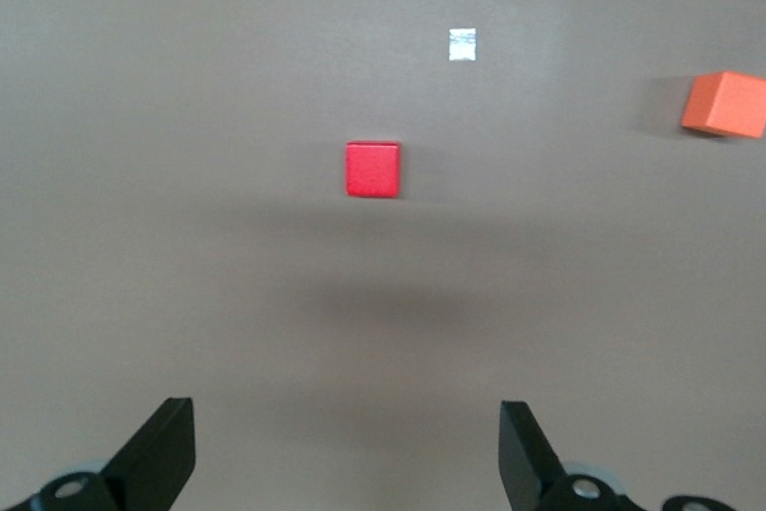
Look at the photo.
> Fingertips to the orange cube at pixel (x=729, y=103): how far?
Distance is 17.5 in.
> What translation of the gripper, in its own frame, lands the fingertips on the red block at pixel (x=372, y=159)?
0.1 in right, 3.4 in up and 12.5 in forward.
